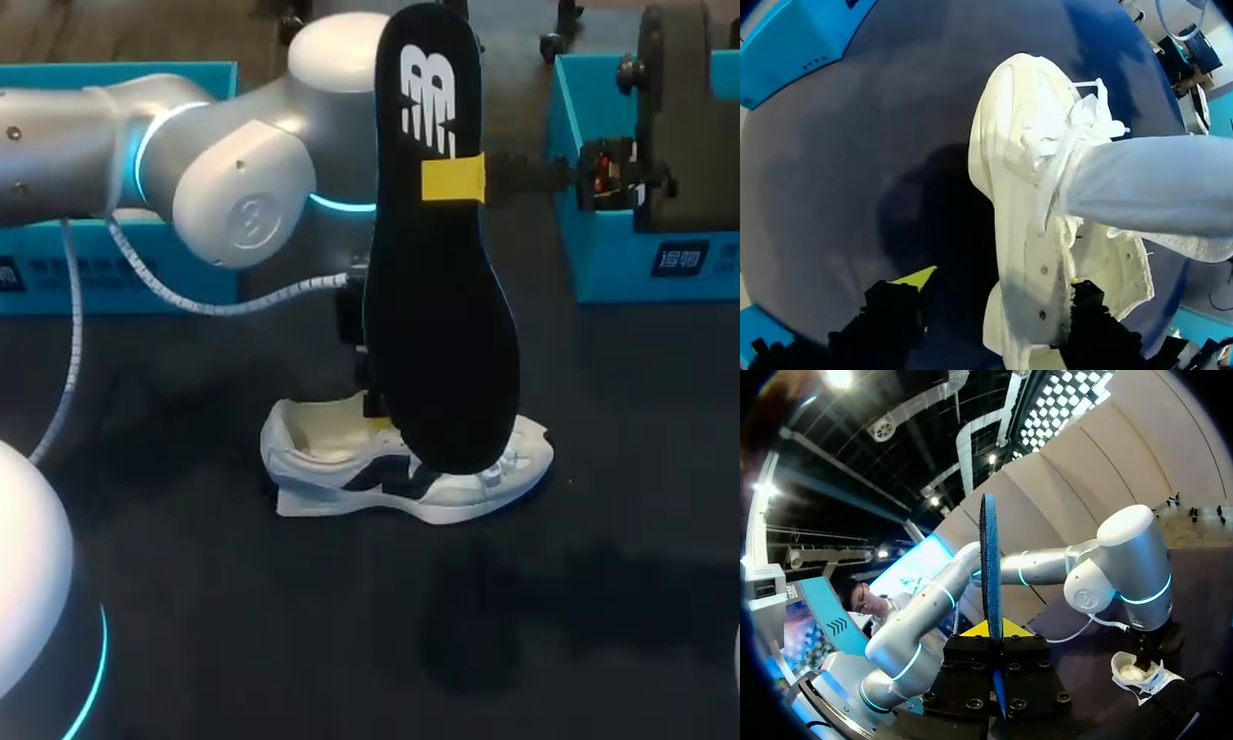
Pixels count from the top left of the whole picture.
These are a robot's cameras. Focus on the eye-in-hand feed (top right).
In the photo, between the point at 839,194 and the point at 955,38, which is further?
the point at 955,38

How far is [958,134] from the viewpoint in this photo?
17.0 centimetres

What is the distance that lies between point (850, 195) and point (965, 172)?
0.11m

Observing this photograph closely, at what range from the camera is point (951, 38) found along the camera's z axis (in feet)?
0.60

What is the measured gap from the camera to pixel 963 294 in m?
0.15

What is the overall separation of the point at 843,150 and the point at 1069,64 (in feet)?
0.93

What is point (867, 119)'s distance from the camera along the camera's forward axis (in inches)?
6.32

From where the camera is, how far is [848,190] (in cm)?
15.1

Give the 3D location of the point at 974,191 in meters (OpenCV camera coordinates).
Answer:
(-0.011, 0.005, 0.166)

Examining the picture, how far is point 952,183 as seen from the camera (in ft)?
0.54

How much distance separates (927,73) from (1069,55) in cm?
18.5

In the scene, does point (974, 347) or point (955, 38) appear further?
point (955, 38)

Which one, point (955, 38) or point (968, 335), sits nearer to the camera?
point (968, 335)

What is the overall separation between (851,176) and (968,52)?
0.18 meters

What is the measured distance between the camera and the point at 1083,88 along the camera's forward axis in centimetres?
19.5

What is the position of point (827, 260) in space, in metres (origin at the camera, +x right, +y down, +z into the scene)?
(-0.169, 0.076, 0.139)

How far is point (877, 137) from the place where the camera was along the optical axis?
16.0 centimetres
